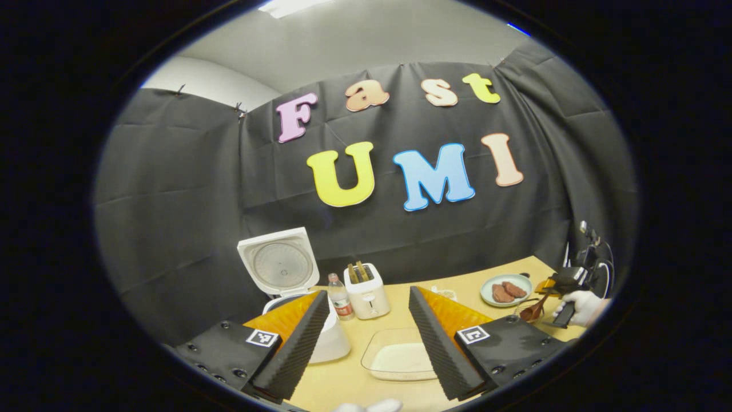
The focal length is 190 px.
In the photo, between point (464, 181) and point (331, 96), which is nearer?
point (464, 181)

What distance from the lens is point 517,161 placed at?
697 mm

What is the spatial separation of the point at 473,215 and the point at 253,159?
1.35m

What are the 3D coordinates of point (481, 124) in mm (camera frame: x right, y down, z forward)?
(628, -521, 742)

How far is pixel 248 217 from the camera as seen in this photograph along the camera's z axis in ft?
3.29

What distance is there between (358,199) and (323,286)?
0.61 m

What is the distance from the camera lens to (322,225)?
948 mm

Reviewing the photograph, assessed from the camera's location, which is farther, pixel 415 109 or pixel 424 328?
pixel 415 109

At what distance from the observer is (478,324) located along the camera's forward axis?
0.07 metres

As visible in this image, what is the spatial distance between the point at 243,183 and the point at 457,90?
4.909ft

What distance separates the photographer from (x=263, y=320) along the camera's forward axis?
0.270ft

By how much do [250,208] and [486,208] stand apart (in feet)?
4.46

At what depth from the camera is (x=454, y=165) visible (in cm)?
79.8

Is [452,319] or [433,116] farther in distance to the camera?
[433,116]

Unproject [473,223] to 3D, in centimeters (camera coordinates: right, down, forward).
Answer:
(53.6, 8.1, 80.0)

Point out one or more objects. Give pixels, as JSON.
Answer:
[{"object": "holder", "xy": [522, 306]}]

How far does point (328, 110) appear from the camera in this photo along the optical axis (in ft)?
3.02

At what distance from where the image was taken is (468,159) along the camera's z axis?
0.78 m
